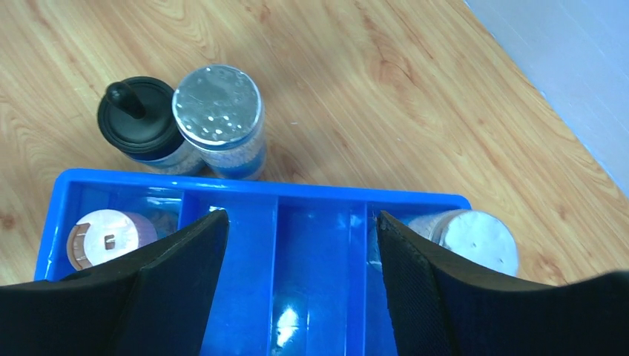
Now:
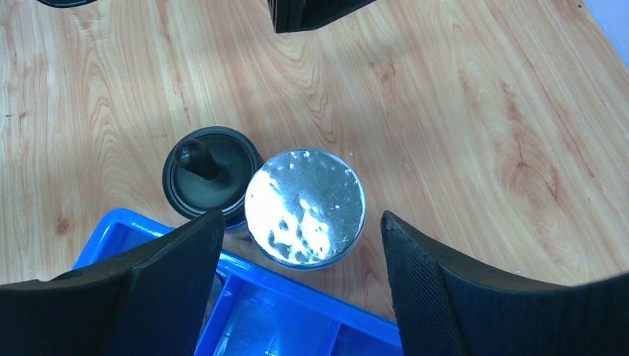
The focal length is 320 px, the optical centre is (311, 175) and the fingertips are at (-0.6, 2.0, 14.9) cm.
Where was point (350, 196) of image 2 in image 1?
[247, 89]
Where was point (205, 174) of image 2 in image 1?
[134, 111]
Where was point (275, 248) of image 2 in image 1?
[205, 137]
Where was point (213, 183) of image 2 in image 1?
[144, 120]
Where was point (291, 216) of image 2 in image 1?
[210, 113]
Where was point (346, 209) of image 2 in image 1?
[247, 98]
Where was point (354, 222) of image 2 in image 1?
[255, 104]
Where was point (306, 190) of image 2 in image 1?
[215, 93]
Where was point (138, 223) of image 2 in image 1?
[89, 177]
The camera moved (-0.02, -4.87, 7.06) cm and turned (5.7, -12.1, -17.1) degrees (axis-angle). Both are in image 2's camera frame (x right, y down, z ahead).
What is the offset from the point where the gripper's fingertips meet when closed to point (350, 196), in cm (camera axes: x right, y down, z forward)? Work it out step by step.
Match in image 1: (247, 89)
Lens distortion: small
Without the rotation = (247, 89) rotated by (-5.7, 12.1, 17.1) degrees = (338, 118)
Parallax in y = 118 - 196 = -78 px
Pixels from centre = 118 - 175 = -57 px
Depth = (focal length * move down - pixels from centre * move ahead) / parallax = (320 * (-4.87) - (-57) * 7.06) / (-78) = (-1558.4 - (-402.42)) / (-78) = -1155.98 / (-78) = 14.8 cm
Right of the camera = (x - centre x) * depth / focal length = (350 - 311) * 14.8 / 320 = 1.8 cm
Down from the camera = (y - centre y) * depth / focal length = (196 - 175) * 14.8 / 320 = 1.0 cm
Offset = (right, down, depth) - fingertips = (1.8, 1.0, 14.8) - (-0.6, 2.0, 14.9) = (2.4, -1.0, -0.1) cm
Between the fingers? maybe
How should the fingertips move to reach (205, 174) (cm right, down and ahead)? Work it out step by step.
Match in image 1: (134, 111)
Lens distortion: small
Without the rotation = (134, 111) rotated by (-5.7, 12.1, 17.1) degrees = (235, 112)
Parallax in y = 112 - 174 = -62 px
Pixels from centre = 112 - 175 = -63 px
Depth = (focal length * move down - pixels from centre * move ahead) / parallax = (320 * (-4.87) - (-63) * 7.06) / (-62) = (-1558.4 - (-444.78)) / (-62) = -1113.62 / (-62) = 18.0 cm
Right of the camera = (x - centre x) * depth / focal length = (205 - 311) * 18.0 / 320 = -6.0 cm
Down from the camera = (y - centre y) * depth / focal length = (174 - 175) * 18.0 / 320 = -0.1 cm
Offset = (right, down, depth) - fingertips = (-6.0, -0.1, 18.0) - (-0.6, 2.0, 14.9) = (-5.4, -2.1, 3.1) cm
Between the fingers? no
